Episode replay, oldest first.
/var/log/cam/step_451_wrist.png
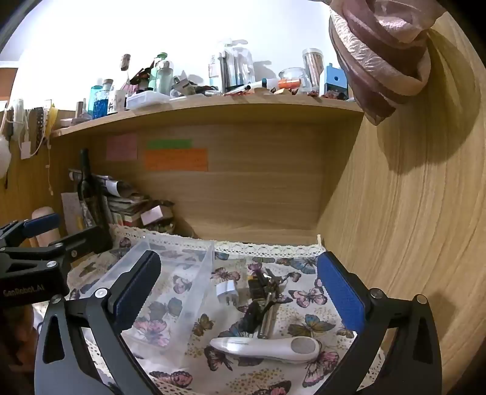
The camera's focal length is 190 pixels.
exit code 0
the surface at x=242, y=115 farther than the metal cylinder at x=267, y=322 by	10.3 centimeters
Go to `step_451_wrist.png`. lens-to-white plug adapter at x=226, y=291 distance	29.4 centimeters
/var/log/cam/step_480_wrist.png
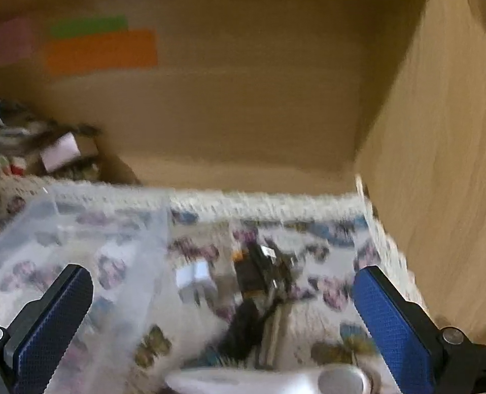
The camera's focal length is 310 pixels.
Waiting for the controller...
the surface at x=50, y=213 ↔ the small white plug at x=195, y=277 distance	25.5 centimeters
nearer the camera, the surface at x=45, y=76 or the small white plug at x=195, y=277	The small white plug at x=195, y=277
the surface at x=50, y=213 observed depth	38.5 centimeters
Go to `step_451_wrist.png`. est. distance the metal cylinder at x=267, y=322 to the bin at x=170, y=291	18.9 centimeters
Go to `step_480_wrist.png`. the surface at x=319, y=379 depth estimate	18.7 centimeters
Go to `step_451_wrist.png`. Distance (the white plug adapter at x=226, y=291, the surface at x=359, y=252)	23.1 centimeters
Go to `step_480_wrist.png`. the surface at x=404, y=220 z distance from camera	30.4 centimeters
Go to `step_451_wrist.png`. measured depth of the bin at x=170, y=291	31.6 centimeters
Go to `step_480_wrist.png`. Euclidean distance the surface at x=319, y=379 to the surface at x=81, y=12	55.3 centimeters
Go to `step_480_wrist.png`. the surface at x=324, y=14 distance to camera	38.5 centimeters
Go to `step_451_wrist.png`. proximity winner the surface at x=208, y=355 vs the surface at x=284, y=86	The surface at x=208, y=355
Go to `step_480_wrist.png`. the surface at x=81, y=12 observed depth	38.3 centimeters
